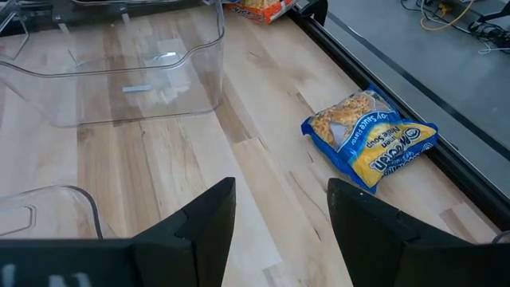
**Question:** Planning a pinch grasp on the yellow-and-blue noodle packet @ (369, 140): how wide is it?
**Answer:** 0.108 m

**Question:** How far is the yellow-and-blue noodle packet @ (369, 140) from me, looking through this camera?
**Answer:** 0.304 m

